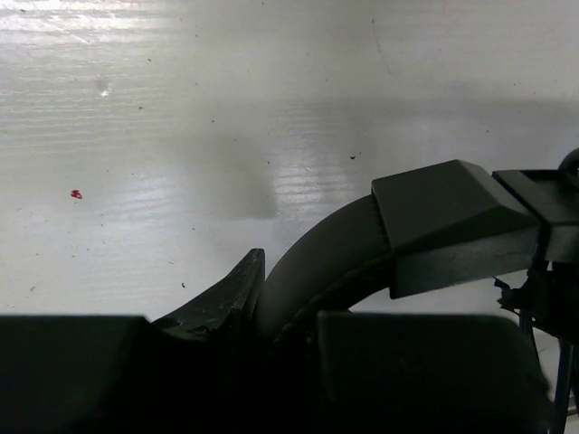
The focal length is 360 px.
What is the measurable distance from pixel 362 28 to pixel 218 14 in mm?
54

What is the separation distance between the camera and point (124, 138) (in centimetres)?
13.9

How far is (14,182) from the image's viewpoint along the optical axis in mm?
139

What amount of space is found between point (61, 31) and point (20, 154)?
49mm

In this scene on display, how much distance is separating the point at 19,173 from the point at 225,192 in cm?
8.1

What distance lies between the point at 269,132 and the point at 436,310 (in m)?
0.160

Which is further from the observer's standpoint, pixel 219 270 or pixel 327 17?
pixel 219 270

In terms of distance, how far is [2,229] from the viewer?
148 millimetres

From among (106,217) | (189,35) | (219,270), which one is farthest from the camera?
(219,270)

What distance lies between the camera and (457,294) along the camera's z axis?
0.224 metres

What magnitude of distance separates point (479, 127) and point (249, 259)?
124mm

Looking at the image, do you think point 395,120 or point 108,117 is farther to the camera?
point 395,120

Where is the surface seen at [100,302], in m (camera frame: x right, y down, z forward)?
(-0.094, 0.041, 0.175)

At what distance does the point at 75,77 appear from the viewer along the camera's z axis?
0.126 m

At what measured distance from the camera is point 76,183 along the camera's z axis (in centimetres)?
14.4

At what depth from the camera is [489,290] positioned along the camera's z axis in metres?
0.228

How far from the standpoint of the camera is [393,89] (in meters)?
0.150

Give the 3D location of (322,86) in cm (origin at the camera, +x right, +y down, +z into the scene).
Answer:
(1.3, -5.4, 14.4)

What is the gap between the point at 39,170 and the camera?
0.456 ft

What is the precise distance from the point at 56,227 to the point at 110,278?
3.4cm

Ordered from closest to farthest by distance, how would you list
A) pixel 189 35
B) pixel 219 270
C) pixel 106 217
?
pixel 189 35
pixel 106 217
pixel 219 270

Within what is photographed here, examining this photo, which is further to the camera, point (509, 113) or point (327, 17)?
point (509, 113)

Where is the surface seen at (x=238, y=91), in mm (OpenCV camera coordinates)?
(-20, -50, 139)
